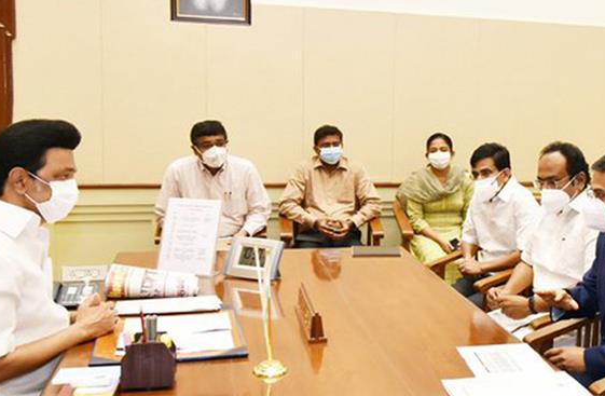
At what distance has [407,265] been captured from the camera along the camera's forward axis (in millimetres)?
2620

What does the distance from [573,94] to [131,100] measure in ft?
11.2

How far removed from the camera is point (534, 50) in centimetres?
485

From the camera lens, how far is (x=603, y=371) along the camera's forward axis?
1.96 meters

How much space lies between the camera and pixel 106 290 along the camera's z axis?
2161mm

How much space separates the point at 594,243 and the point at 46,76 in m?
3.49

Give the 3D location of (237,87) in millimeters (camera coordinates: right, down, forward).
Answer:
(-458, -781, 4441)

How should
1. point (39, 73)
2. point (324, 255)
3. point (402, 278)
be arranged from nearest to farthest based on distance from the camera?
point (402, 278), point (324, 255), point (39, 73)

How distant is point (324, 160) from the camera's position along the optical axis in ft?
13.8

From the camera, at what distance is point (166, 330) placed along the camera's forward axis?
1756 millimetres

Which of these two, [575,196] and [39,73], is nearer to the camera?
[575,196]

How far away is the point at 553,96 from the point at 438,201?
1.49m

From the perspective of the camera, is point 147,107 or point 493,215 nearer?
point 493,215

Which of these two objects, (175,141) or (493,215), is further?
(175,141)

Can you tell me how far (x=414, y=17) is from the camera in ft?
15.3

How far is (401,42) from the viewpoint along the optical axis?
4.65 metres

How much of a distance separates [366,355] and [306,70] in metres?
3.21

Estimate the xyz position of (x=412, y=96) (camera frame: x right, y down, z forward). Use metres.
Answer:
(0.84, -0.77, 4.70)

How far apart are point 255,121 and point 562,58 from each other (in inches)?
98.9

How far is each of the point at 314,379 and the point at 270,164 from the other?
316 centimetres

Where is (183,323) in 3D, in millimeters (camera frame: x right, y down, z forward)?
(-345, 365, 1835)

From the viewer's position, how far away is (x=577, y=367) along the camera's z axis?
6.54ft

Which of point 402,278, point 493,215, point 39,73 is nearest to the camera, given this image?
point 402,278
